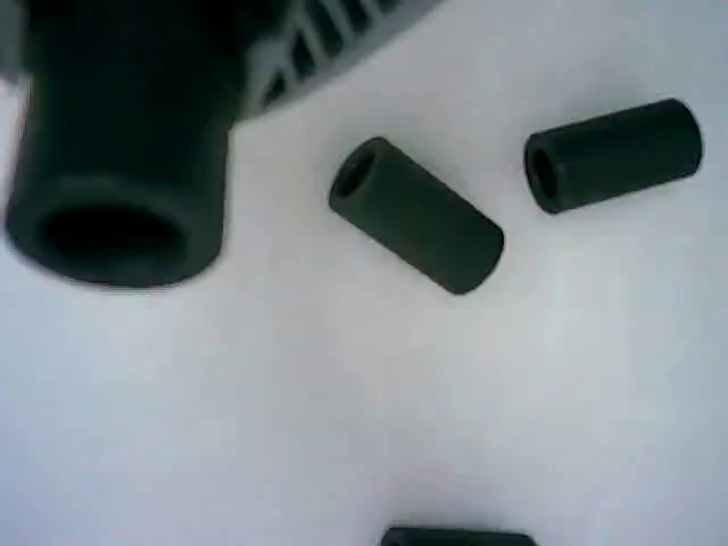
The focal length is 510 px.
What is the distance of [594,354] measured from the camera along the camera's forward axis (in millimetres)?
220

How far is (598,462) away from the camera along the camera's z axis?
20.9cm

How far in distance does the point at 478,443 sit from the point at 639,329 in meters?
0.085

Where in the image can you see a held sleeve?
(115, 171)

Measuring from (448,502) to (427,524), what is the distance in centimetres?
1.3

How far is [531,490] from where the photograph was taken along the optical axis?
209mm

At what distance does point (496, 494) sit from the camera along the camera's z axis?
0.211 m

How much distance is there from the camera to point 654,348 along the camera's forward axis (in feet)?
0.715

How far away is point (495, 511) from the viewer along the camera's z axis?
21.0 cm

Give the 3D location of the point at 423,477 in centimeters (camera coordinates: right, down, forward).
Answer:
(2.0, 8.6, 21.8)

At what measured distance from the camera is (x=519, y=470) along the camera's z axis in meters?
0.212

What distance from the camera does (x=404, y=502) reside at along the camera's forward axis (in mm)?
216

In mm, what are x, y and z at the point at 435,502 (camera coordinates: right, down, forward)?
(25, 95, 214)
